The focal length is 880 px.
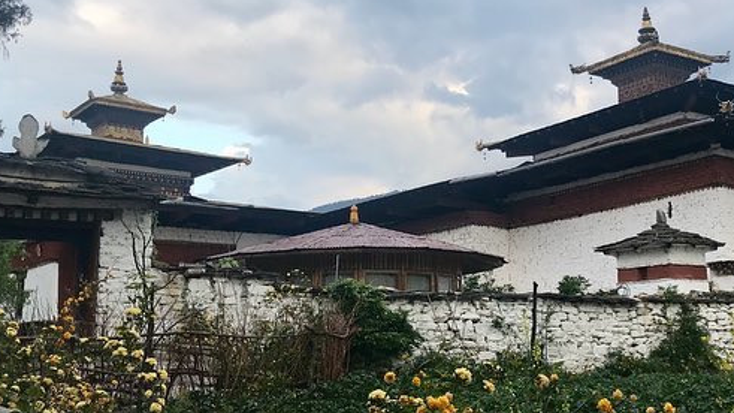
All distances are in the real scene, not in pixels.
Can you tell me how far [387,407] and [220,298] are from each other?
9.04 meters

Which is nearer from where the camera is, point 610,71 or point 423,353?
point 423,353

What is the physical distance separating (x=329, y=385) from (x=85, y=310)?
24.7 ft

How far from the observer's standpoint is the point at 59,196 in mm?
15576

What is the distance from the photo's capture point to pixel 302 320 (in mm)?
10787

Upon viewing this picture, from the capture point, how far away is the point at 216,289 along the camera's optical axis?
12.7 m

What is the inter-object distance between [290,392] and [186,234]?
16987 millimetres

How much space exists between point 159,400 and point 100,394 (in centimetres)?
114

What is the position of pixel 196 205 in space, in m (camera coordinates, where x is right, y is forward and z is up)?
(-4.66, 24.51, 0.02)

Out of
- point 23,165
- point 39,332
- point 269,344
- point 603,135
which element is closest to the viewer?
point 39,332

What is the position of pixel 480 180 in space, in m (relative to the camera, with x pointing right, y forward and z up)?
(3.10, 23.91, 0.71)

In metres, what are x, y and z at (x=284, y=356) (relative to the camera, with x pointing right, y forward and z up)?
(-0.89, 9.67, -1.64)

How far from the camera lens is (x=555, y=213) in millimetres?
23393

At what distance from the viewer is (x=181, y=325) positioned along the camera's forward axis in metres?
10.8

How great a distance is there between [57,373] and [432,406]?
4.04m

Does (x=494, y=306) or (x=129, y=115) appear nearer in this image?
(x=494, y=306)

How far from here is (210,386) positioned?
910 cm

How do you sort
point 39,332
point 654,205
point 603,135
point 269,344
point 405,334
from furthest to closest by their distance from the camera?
point 603,135
point 654,205
point 405,334
point 269,344
point 39,332

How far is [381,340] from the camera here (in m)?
11.4

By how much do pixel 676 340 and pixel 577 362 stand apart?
5.47ft

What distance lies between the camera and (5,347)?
23.7 feet

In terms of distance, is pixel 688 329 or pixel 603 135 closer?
pixel 688 329

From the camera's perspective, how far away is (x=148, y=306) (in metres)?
8.30
